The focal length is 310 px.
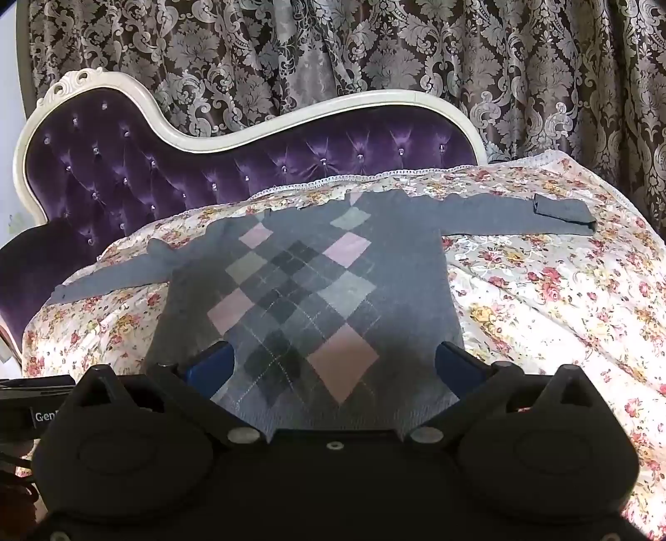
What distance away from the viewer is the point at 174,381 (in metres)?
0.07

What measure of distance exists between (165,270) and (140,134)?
0.45 meters

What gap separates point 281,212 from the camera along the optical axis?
0.57m

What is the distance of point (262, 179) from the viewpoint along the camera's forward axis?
2.320 feet

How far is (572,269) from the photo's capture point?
0.31m

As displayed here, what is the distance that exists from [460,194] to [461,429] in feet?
1.77

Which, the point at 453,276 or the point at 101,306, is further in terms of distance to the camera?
the point at 101,306

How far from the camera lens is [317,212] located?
21.21 inches

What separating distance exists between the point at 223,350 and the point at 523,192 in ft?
1.89

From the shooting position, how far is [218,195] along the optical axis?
72.6cm

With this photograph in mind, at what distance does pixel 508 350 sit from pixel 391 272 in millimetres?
156

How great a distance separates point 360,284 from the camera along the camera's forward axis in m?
0.34

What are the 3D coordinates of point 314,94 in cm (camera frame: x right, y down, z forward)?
(-5.2, -41.4, 64.4)

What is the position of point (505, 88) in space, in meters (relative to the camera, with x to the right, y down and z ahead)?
(0.410, -0.443, 0.571)

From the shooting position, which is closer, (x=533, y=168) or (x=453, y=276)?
(x=453, y=276)

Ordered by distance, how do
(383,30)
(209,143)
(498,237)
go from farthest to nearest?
1. (209,143)
2. (383,30)
3. (498,237)

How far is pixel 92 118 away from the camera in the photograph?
0.56 meters

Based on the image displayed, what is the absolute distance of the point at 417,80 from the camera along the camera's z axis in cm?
61.4

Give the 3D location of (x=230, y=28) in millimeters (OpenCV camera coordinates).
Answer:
(-241, -556, 518)

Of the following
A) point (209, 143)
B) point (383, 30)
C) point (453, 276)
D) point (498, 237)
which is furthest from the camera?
point (209, 143)

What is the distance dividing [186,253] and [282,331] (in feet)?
0.98

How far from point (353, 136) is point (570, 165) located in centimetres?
51.9

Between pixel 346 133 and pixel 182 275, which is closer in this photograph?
pixel 182 275
